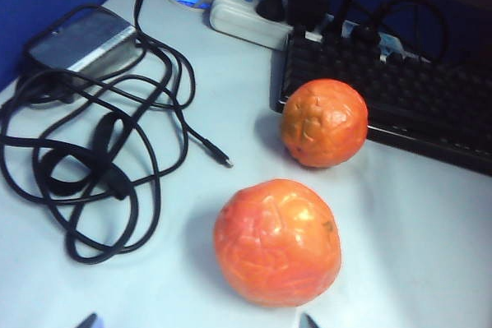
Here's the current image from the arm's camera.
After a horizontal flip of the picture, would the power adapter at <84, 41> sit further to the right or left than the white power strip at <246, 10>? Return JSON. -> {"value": "right"}
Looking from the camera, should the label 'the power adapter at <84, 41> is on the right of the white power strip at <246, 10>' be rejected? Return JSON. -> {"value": "yes"}
